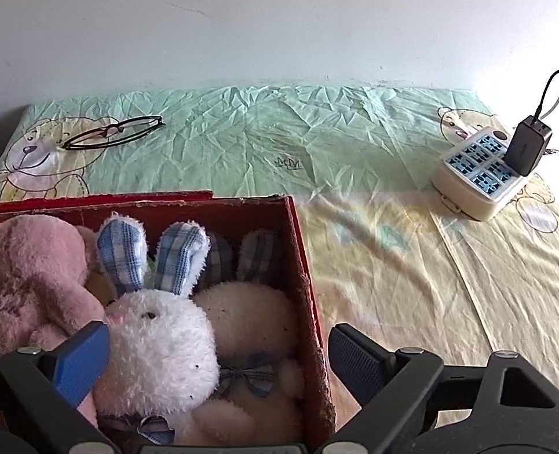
Estimate depth: point (461, 379). Answer: 87 millimetres.
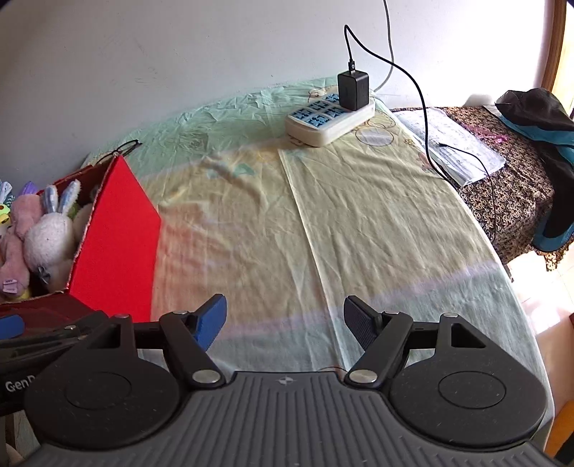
Estimate depth: point (509, 299). Answer: 224 millimetres.
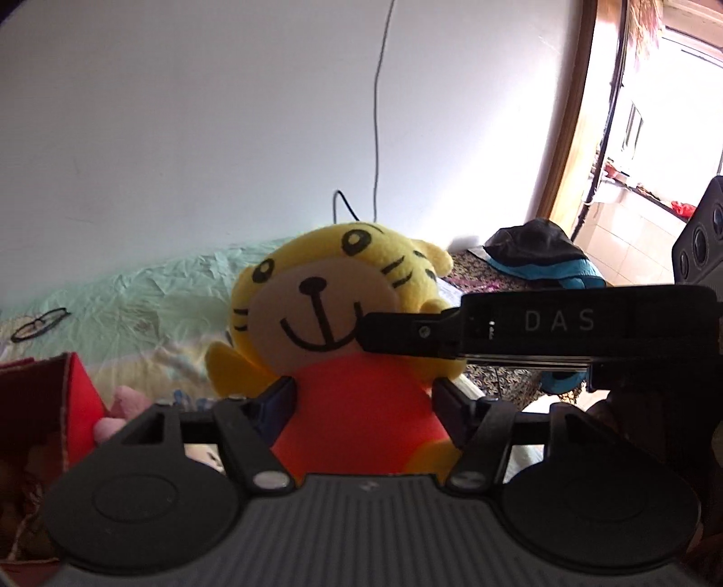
Estimate depth: point (108, 259). Answer: 496 millimetres.
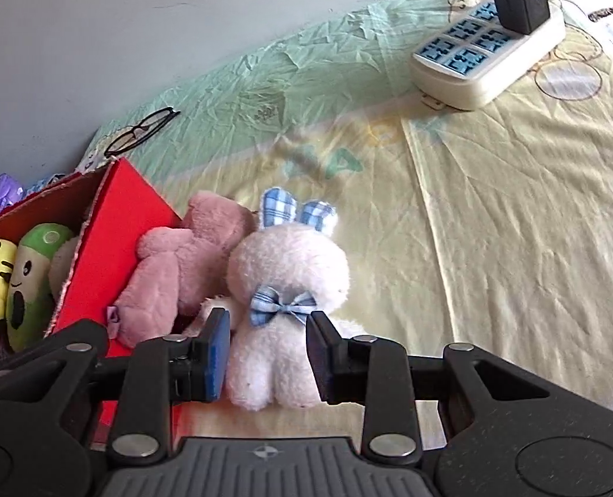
Estimate depth: point (0, 322). Answer: 332 millimetres.
